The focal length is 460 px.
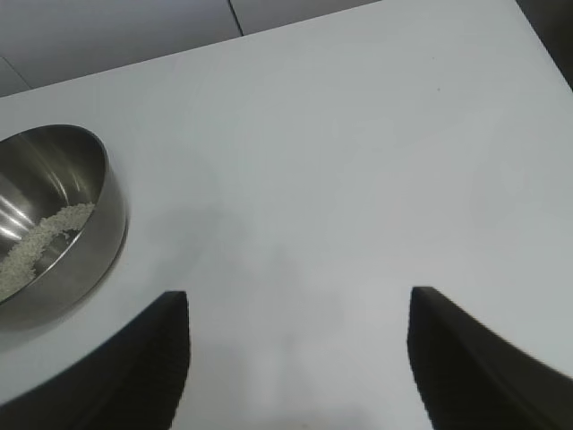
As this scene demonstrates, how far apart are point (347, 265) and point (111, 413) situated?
0.299 metres

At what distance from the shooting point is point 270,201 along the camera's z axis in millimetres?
428

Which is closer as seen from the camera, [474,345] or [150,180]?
[474,345]

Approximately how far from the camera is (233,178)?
18.09 inches

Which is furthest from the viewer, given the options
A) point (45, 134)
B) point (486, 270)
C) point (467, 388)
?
point (45, 134)

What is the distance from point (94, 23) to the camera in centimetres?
69.2

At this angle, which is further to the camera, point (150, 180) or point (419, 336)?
point (150, 180)

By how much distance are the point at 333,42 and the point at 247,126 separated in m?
0.168

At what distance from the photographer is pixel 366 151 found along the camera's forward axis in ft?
1.436

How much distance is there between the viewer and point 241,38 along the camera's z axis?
0.636 metres

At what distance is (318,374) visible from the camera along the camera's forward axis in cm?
31.6

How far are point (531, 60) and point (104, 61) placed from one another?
0.610 meters

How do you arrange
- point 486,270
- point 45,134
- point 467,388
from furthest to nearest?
point 45,134, point 486,270, point 467,388

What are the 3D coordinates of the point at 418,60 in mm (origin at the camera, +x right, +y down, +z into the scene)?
(142, -159, 507)

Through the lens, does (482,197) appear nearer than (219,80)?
Yes

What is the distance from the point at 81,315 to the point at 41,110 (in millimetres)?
370

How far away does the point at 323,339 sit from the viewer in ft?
1.085

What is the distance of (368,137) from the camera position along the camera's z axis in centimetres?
44.9

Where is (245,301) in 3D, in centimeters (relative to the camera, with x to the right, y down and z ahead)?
(-3.5, 7.7, 36.7)

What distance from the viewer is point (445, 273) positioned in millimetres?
339

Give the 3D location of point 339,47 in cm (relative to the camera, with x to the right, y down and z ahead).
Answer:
(6.1, -19.2, 56.3)

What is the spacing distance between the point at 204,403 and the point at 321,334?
9.5 cm
